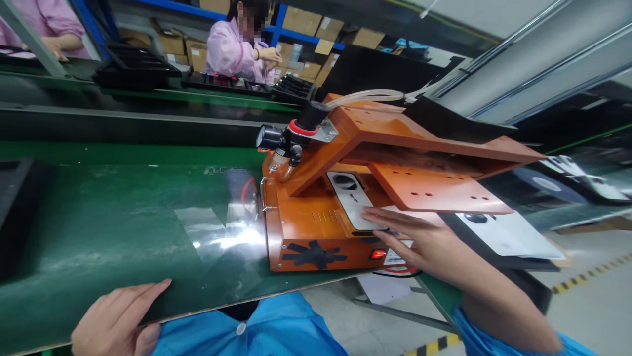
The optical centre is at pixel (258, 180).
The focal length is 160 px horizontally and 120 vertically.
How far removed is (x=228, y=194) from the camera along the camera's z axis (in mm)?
403

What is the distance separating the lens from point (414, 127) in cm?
18.5

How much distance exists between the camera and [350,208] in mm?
305

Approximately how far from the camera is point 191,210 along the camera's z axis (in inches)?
14.02

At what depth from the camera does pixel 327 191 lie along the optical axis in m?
0.34

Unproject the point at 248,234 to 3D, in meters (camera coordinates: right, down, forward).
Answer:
(-0.021, 0.156, 0.342)

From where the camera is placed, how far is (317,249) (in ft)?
0.86

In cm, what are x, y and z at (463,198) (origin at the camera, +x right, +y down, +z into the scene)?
(24.8, 2.9, 19.1)

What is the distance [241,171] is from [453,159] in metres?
0.42

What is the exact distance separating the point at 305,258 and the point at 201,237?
0.20m

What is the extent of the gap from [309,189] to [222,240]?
0.751ft

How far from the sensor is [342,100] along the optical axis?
177mm

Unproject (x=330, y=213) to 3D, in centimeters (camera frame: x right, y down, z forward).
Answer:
(13.8, 8.5, 30.0)

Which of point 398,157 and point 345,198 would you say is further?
point 345,198

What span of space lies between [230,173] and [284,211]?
0.23 m

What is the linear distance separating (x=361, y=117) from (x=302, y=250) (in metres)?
0.26

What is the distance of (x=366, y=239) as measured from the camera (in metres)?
0.28

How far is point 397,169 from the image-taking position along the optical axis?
0.668 ft

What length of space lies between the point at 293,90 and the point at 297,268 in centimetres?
111.8
